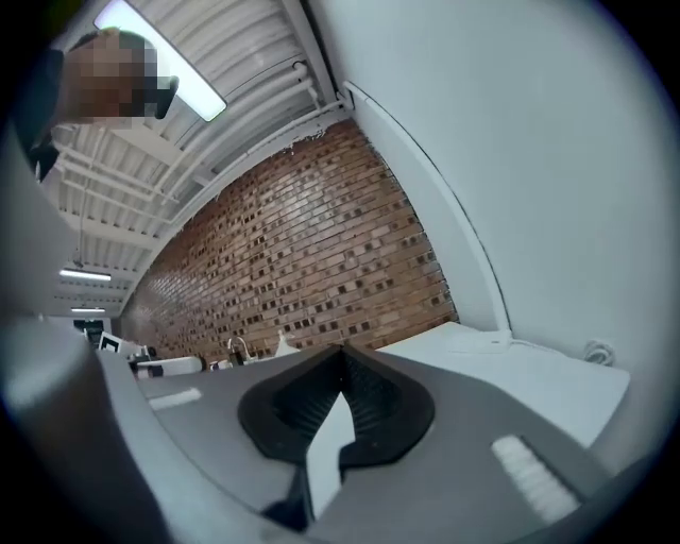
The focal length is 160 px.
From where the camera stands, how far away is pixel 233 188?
126.3cm

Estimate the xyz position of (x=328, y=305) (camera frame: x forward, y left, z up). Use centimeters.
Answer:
(91.7, 9.6, -23.0)

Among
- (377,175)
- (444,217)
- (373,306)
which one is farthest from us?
(377,175)

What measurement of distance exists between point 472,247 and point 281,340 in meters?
0.987

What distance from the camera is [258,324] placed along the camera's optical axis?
1001 millimetres

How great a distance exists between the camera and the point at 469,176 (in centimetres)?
36.1

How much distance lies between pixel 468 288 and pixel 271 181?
148.7 cm

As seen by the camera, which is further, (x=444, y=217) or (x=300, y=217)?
(x=300, y=217)

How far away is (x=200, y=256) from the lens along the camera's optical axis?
124.3 cm

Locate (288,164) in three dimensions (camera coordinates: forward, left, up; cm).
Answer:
(114.5, 46.4, 83.2)

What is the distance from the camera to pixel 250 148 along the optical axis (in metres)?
1.381

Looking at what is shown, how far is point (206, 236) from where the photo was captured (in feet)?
4.122

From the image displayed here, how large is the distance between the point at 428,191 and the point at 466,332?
0.620 m

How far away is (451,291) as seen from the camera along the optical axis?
0.771 meters

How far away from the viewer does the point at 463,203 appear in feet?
1.446

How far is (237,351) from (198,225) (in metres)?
1.340

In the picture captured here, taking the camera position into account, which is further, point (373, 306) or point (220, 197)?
point (220, 197)

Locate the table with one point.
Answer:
[521,372]
